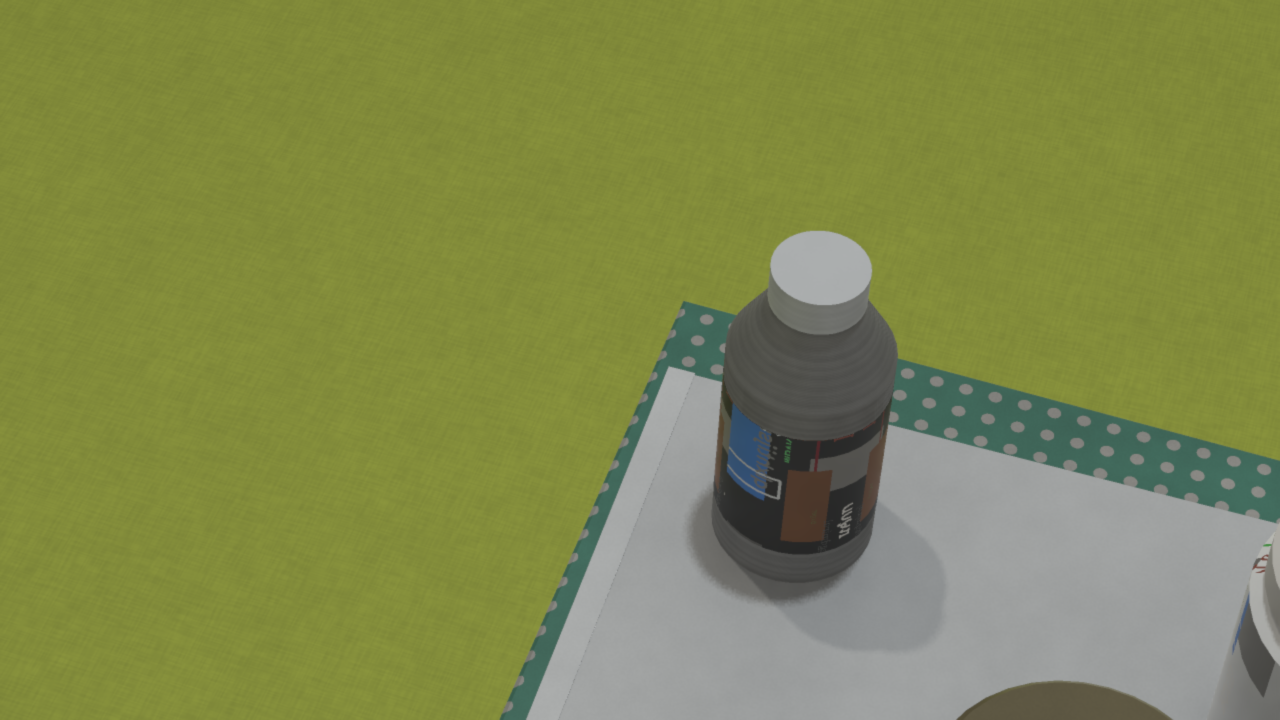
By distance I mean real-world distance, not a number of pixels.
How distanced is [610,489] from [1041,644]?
1.347ft

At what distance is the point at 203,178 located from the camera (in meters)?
2.405

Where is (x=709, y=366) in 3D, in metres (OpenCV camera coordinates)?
(0.032, 0.003, 1.398)

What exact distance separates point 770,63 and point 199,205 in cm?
48.4

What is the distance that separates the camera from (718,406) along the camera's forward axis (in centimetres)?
102.4

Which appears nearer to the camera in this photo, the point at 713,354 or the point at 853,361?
the point at 853,361

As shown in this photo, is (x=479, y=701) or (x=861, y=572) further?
(x=479, y=701)

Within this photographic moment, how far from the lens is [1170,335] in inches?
91.77

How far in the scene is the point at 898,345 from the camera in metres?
2.315

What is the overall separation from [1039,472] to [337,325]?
4.425 feet

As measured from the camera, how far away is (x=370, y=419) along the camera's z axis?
7.380 feet

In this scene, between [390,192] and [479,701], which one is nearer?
[479,701]

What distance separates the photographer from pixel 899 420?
1.381m

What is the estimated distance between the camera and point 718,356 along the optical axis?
4.601 ft

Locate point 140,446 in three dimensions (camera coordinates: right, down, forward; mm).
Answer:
(-363, 63, 2225)

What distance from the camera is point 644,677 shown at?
951 mm

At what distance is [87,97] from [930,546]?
1590 mm

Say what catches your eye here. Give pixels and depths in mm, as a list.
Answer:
- bottle (804, 415): 915 mm
